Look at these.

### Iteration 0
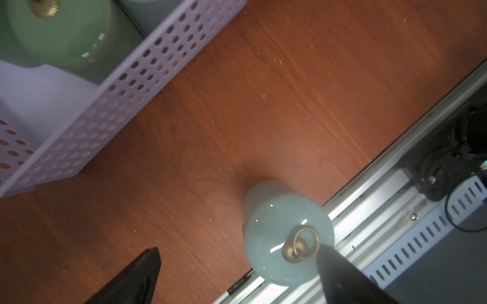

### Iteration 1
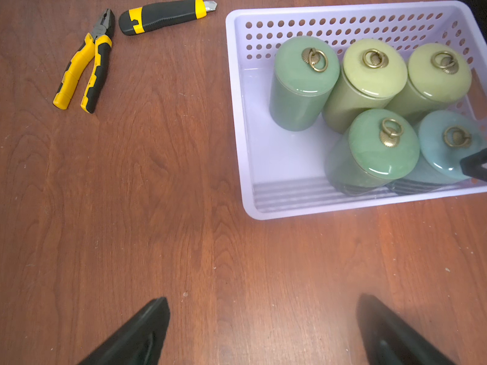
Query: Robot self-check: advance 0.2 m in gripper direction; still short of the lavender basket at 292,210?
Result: No.
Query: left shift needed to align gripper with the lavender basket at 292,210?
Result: No.
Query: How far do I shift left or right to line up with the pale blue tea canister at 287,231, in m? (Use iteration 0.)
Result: Best guess: 0.039 m right.
